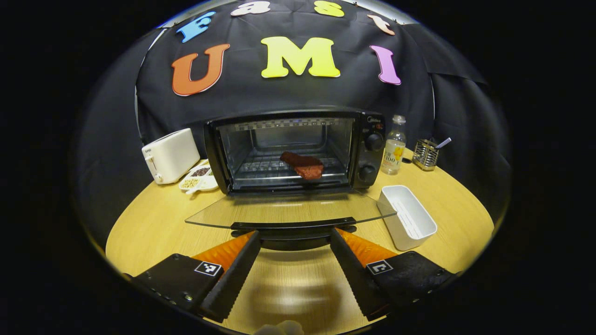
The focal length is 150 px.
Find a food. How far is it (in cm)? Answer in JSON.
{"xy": [307, 165], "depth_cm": 29.5}
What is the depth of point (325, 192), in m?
0.292
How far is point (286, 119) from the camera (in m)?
0.220
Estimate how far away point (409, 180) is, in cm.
33.3
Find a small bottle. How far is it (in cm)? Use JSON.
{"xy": [396, 136], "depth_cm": 31.5}
